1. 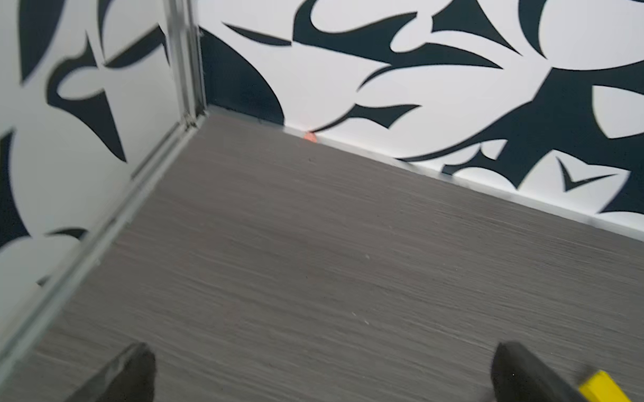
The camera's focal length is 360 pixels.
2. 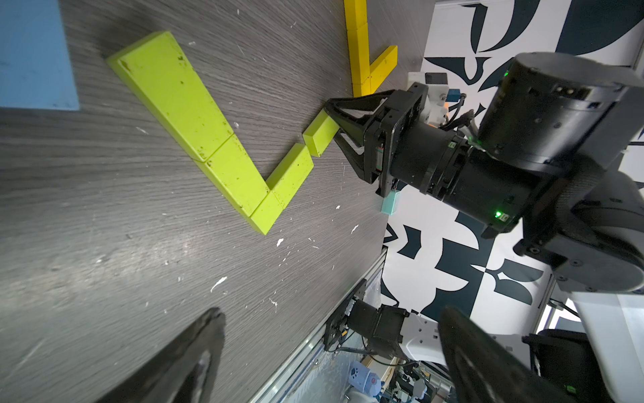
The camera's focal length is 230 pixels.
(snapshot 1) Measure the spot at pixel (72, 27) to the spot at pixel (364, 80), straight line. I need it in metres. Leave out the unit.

0.346

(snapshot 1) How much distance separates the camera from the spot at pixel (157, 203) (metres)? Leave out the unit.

0.445

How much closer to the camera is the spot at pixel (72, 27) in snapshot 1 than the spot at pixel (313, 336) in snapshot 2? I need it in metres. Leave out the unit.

0.077

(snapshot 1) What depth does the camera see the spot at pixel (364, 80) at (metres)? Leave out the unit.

0.493

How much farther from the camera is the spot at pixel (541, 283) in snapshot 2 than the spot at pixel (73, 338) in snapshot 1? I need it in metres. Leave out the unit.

0.254

